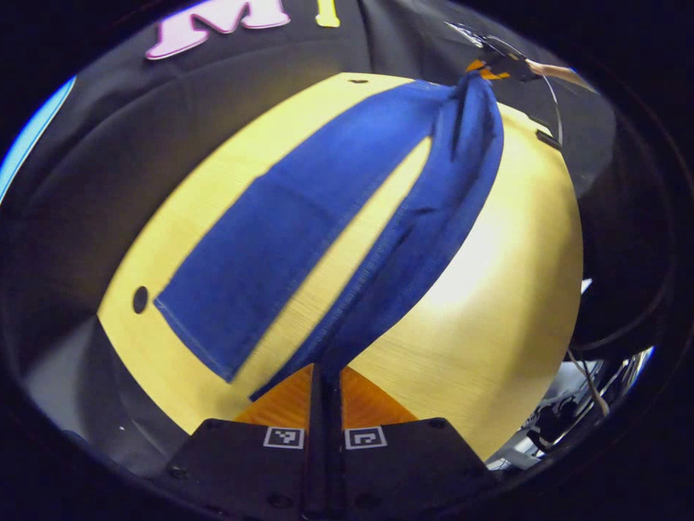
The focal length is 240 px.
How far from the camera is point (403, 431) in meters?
0.055

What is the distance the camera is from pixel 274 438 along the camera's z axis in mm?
50

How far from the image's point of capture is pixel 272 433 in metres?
0.053

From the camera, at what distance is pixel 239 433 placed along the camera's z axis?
4.9 cm
